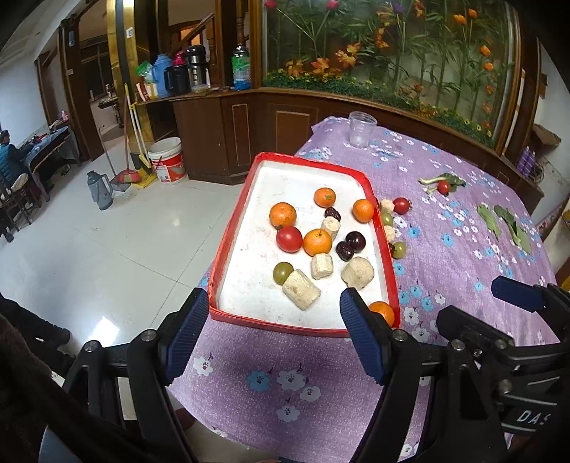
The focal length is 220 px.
**If the green tomato @ (387,217) gets towed away from the middle of the image, which side goes last, right or left?
(A) left (B) right**
A

**Which way would a fan aimed from the glossy red tomato @ (289,238) at the green tomato @ (387,217) push the air, left or right as seen by the camera?
(A) left (B) right**
B

